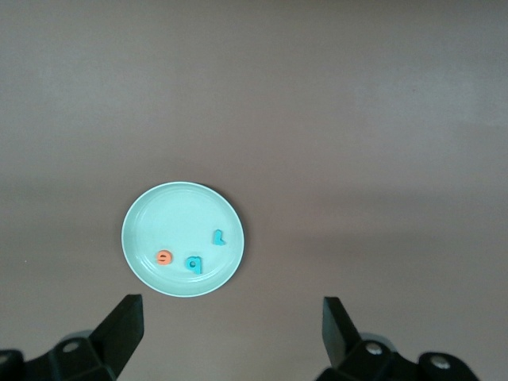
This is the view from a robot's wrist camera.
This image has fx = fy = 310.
Lining my fingers up with the blue plate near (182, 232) takes a sideways move of 11 centimetres to the left.
